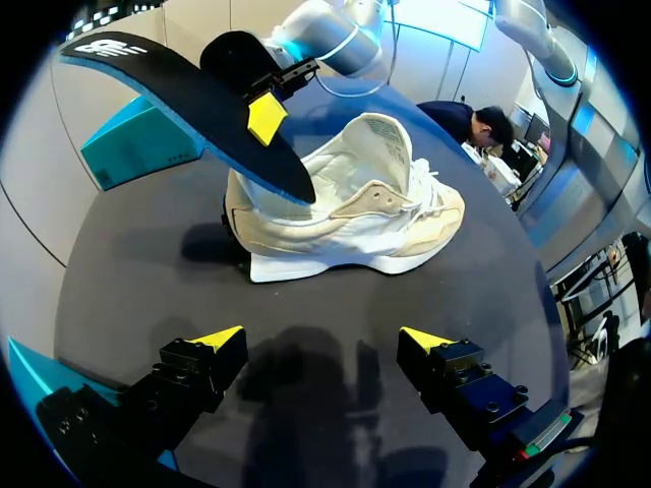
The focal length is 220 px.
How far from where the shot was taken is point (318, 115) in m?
0.459

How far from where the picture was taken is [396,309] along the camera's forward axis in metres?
0.217

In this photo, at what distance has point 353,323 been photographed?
0.207 metres

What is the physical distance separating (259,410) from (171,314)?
0.467ft

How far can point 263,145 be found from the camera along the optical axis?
133 millimetres

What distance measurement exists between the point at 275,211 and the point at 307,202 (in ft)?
0.088

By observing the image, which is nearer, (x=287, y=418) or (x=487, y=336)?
(x=287, y=418)

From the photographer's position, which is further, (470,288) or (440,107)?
(440,107)

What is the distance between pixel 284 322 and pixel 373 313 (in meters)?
0.092

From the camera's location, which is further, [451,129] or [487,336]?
[451,129]

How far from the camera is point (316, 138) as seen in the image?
389mm

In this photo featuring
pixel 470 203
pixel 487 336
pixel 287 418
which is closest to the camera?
pixel 287 418

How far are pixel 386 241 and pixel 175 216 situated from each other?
0.294m

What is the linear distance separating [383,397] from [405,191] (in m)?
0.193

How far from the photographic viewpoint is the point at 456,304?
0.222m

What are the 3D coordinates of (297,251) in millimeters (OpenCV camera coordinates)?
(-23, 2, 195)

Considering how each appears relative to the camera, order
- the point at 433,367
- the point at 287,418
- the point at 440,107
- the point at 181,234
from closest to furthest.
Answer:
the point at 433,367 < the point at 287,418 < the point at 181,234 < the point at 440,107

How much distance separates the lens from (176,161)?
1.076 ft

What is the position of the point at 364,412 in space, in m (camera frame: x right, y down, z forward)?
(0.039, 0.155, 0.158)

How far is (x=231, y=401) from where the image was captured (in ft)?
0.507

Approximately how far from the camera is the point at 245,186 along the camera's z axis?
149 mm

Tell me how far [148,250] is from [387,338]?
12.95 inches

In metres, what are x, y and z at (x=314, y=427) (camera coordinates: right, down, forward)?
(-0.008, 0.165, 0.148)
